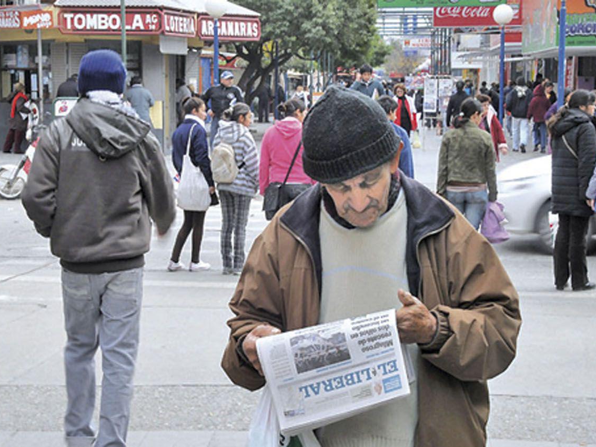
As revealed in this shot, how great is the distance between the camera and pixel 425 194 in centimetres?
275

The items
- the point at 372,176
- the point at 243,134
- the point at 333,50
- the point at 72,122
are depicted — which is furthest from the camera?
the point at 333,50

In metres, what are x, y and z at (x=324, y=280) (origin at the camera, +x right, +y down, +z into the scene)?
(0.07, 0.15, 2.75)

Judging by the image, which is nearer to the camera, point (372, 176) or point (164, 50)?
point (372, 176)

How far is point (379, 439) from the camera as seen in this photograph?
2714 millimetres

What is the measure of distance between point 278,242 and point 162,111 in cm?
2292

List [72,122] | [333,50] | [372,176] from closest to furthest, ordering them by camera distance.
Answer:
[372,176] < [72,122] < [333,50]

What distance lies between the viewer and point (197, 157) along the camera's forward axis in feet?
32.9

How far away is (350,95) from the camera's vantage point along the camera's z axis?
2.67 metres

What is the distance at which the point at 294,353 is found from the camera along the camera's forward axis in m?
2.55

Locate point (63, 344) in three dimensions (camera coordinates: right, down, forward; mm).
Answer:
(-1693, 877, 7328)

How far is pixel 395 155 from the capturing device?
106 inches

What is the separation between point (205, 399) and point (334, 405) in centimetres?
350

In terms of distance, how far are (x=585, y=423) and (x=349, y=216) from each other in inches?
136

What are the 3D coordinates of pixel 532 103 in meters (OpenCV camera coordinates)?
(5.59, -2.86, 24.35)

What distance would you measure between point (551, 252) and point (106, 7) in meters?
14.6

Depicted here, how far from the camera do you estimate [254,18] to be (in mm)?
26374

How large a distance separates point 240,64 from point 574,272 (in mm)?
50050

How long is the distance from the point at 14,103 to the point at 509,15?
13.0 metres

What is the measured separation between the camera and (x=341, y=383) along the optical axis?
2.58m

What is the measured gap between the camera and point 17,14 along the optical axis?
23876 mm

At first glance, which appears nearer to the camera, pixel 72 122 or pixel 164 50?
pixel 72 122

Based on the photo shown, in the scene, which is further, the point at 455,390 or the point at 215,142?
the point at 215,142
